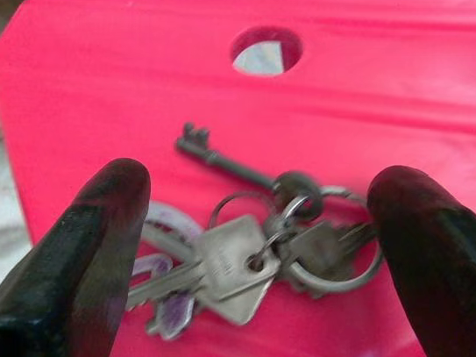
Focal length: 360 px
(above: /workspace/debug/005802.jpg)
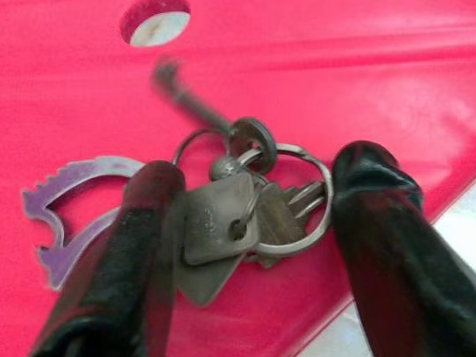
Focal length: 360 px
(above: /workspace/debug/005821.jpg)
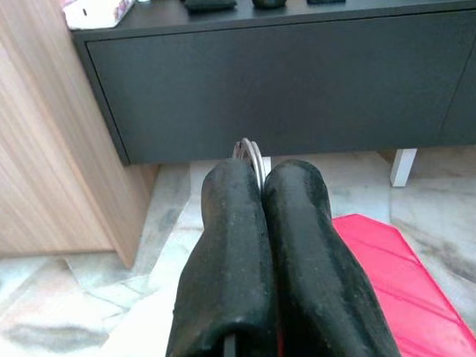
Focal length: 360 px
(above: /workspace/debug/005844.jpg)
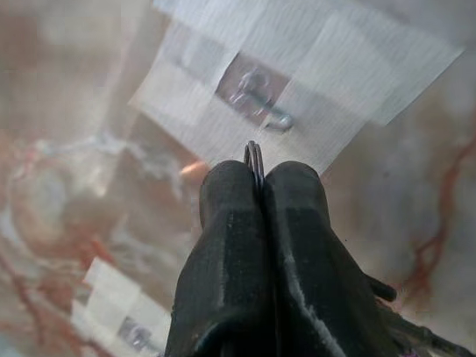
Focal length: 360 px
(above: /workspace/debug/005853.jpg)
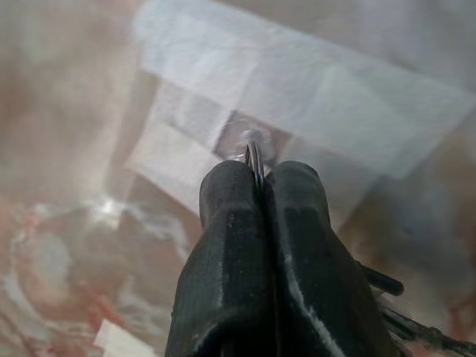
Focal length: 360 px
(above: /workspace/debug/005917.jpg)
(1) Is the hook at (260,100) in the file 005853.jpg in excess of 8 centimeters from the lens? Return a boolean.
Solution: True
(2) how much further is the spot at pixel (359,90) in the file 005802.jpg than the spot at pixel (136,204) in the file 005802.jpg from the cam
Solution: 4.9 centimeters
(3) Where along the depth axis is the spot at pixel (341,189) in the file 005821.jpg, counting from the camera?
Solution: 8.7 centimeters
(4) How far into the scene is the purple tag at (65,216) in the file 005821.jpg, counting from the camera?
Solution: 11.9 centimeters
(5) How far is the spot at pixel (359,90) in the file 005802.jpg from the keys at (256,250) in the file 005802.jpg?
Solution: 7.5 centimeters
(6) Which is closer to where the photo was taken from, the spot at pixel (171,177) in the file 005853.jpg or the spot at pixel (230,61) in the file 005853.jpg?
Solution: The spot at pixel (230,61) in the file 005853.jpg
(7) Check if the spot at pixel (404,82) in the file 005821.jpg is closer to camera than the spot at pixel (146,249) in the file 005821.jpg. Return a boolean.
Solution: False
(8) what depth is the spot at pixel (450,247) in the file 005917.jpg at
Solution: 12.2 centimeters
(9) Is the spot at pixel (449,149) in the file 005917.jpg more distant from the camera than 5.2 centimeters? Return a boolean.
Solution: True
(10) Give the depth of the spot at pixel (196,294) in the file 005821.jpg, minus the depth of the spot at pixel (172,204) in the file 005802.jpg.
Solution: -3.4 centimeters
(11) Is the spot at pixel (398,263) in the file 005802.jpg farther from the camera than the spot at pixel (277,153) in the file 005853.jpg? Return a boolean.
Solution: False
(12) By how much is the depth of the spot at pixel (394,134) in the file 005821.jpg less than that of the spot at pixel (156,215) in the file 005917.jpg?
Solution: 6.8 centimeters
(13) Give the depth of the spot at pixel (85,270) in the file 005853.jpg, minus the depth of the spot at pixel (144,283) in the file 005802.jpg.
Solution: 15.9 centimeters
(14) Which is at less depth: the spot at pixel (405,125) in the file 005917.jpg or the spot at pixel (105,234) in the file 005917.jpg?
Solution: The spot at pixel (405,125) in the file 005917.jpg
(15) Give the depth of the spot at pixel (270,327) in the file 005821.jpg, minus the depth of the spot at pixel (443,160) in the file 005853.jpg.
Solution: -3.7 centimeters
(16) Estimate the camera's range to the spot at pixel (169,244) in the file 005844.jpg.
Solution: 95.7 centimeters
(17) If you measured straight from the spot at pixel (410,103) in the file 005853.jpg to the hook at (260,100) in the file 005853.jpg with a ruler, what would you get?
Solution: 5.6 centimeters
